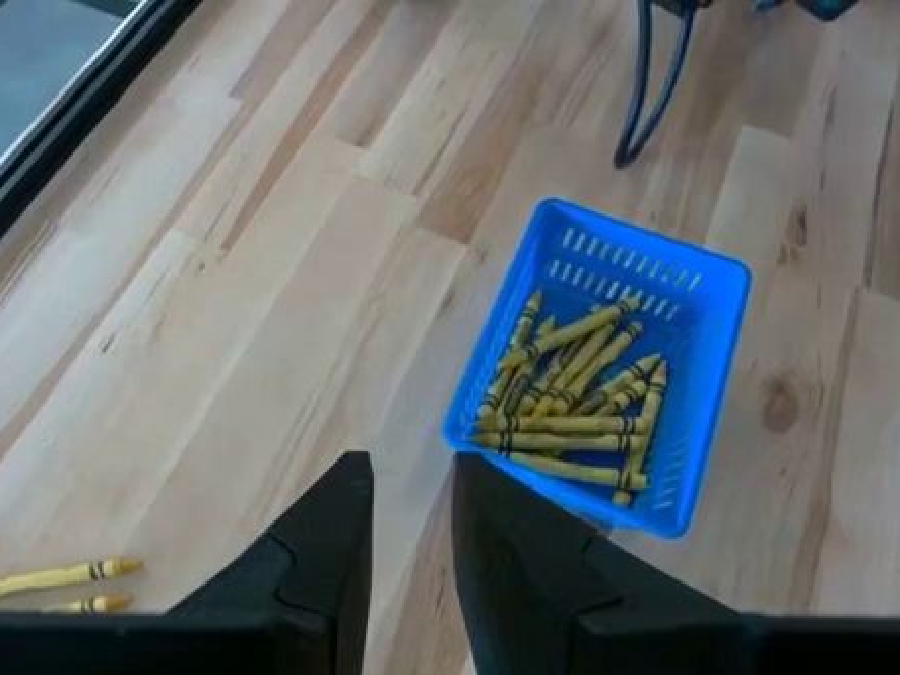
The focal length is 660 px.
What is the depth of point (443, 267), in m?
0.408
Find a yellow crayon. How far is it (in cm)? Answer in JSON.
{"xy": [100, 570], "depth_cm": 33.1}
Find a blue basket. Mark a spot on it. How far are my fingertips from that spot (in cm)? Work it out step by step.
Where the fingertips would meet: at (416, 486), depth ≈ 11.0 cm
Blue basket: at (588, 257), depth ≈ 36.7 cm
Forward = object depth − fingertip depth = 36.7 − 11.0 = 25.7 cm
Right of the fingertips ≈ 12.0 cm
Down from the fingertips ≈ -8.3 cm
Distance = √(forward² + right² + down²) = √(25.7² + 12.0² + (-8.3)²) = 29.6 cm
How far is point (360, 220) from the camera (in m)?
0.424
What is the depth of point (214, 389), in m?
0.377
